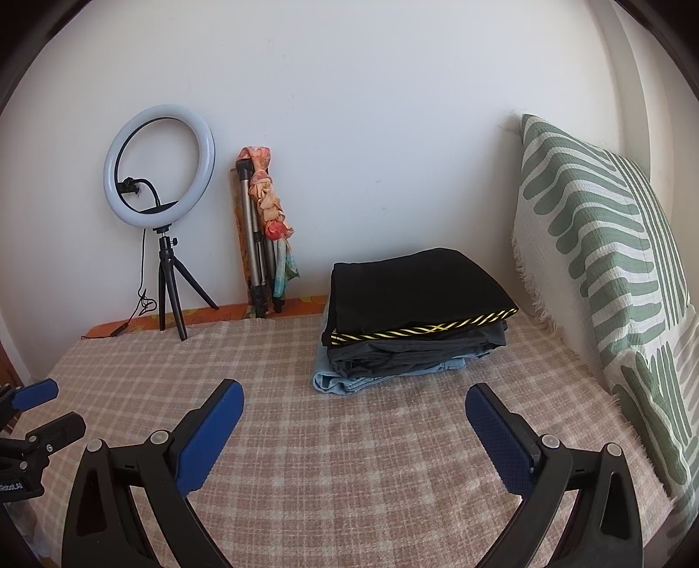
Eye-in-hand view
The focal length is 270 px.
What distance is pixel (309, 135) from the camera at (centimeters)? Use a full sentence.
The range from the camera to pixel (309, 135) is 42.5 centimetres.

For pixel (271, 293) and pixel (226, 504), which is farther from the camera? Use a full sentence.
Of pixel (271, 293) and pixel (226, 504), the one sitting further away is pixel (271, 293).

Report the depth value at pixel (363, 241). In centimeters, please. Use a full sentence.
From the viewpoint of this photo, pixel (363, 241) is 53.5 centimetres away.

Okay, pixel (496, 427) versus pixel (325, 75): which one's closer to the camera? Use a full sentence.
Of the two, pixel (496, 427) and pixel (325, 75), the one nearest the camera is pixel (496, 427).

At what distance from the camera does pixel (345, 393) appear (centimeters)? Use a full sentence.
The image puts pixel (345, 393) at a depth of 33.2 centimetres.

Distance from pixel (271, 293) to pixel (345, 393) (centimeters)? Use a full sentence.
From pixel (345, 393) to pixel (271, 293) it is 26.6 centimetres.

